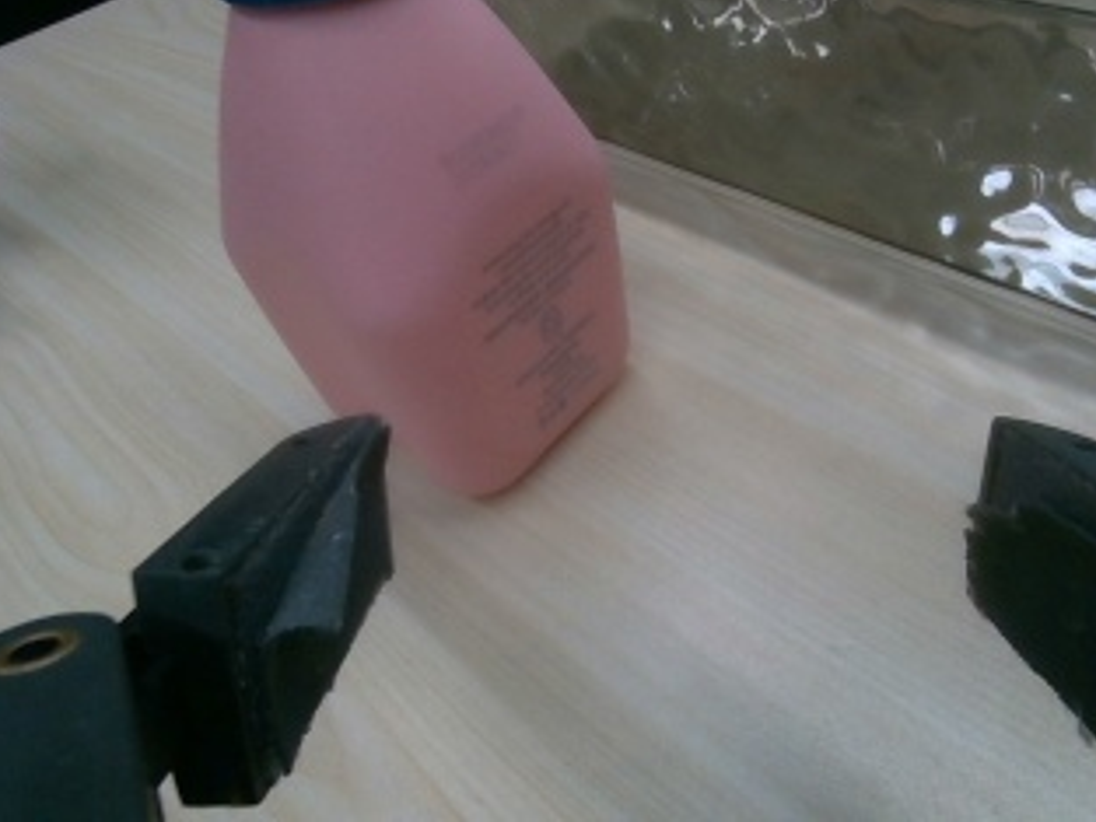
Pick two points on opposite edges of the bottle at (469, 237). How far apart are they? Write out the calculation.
True span ≈ 8.1 cm
Opposite edges: (226, 241), (614, 235)
Span in pixels = √((614 − 226)² + (241 − 235)²) = 388 px
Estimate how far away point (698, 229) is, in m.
0.25
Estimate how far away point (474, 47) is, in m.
0.13
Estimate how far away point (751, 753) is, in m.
0.15
